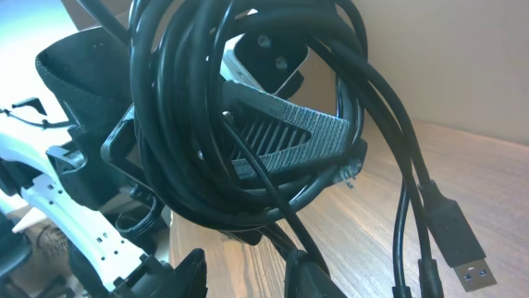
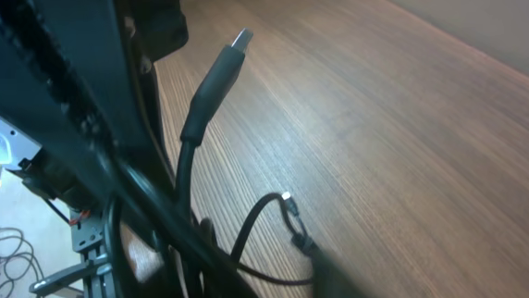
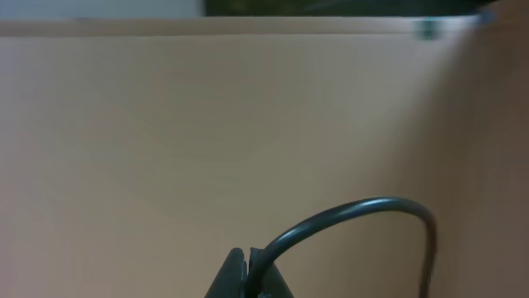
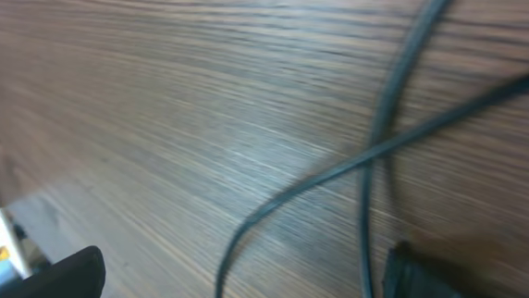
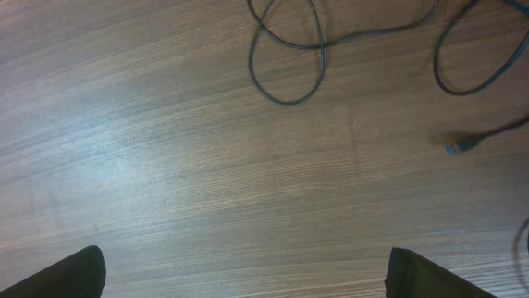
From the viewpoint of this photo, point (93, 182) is 0.428 m away.
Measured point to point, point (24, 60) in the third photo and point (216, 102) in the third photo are 0.346 m apart.
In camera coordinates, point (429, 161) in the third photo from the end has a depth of 0.703 m.
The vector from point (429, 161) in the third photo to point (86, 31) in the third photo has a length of 0.761 m.
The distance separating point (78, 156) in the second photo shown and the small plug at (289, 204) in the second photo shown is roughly 0.410 m.
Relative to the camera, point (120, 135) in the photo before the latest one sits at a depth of 0.183 m.
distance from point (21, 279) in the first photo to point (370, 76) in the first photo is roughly 3.262 m
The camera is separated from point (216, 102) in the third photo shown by 0.588 m.
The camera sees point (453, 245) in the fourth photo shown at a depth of 0.088 m.
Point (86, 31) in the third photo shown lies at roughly 0.530 m from the camera.
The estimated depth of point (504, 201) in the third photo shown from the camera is 0.625 m.
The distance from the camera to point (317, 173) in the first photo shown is 0.110 m.
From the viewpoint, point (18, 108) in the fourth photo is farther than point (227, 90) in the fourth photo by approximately 0.175 m.
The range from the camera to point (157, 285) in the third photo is 0.626 m.
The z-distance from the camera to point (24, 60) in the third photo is 0.506 m.
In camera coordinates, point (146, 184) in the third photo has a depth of 0.587 m.
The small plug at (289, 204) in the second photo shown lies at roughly 0.466 m from the camera.
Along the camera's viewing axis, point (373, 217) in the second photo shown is 0.433 m out.
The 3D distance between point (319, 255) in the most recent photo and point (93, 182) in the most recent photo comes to 0.336 m.
